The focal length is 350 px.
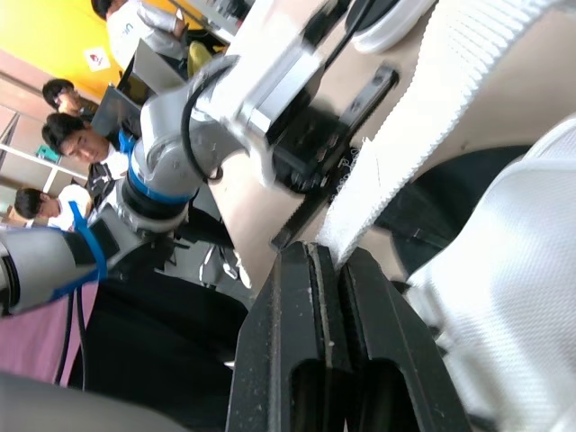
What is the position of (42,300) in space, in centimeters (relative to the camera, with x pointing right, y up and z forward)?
(-19.3, -6.4, 27.3)

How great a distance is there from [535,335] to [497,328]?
1.3cm

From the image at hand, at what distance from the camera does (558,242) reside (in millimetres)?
120

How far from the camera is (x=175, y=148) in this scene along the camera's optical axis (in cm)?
24.5

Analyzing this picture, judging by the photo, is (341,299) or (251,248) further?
(251,248)

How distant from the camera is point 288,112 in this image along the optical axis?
0.159 m

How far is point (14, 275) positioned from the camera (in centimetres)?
25.6

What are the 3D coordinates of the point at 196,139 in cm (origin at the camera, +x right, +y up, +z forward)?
(-6.3, 5.3, 24.0)

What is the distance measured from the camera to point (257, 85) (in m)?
0.142

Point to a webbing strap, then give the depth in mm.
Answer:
(405, 153), 69 mm

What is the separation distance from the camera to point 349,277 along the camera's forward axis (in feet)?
0.233

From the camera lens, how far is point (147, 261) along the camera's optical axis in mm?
332

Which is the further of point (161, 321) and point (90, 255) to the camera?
point (161, 321)

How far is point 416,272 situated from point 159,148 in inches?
7.36

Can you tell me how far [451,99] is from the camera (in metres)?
0.063

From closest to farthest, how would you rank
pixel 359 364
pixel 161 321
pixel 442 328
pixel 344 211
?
pixel 359 364 → pixel 344 211 → pixel 442 328 → pixel 161 321

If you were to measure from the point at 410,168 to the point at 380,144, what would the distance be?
0.46 inches
